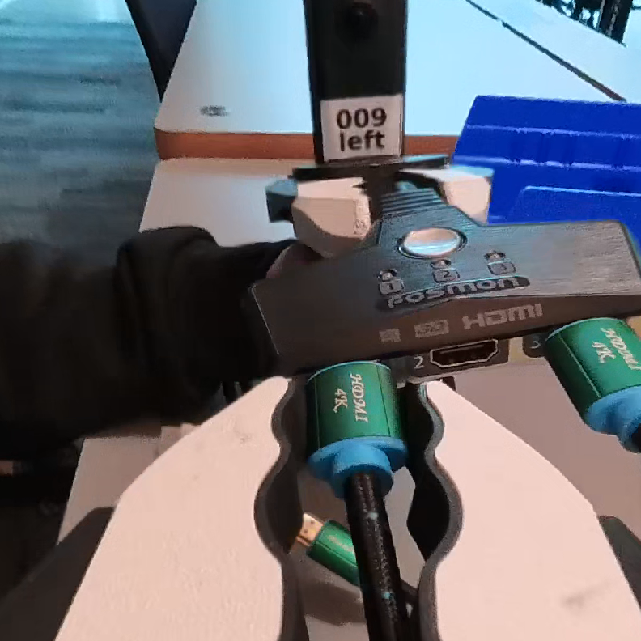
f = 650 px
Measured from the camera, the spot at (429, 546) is 0.104 m away.
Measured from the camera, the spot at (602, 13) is 4.086 m away.
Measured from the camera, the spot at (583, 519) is 0.087 m away.
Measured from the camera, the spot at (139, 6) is 1.183 m away.
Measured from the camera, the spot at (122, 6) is 5.298 m away.
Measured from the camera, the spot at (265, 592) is 0.076 m away.
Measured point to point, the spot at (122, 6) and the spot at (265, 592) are 5.823 m apart.
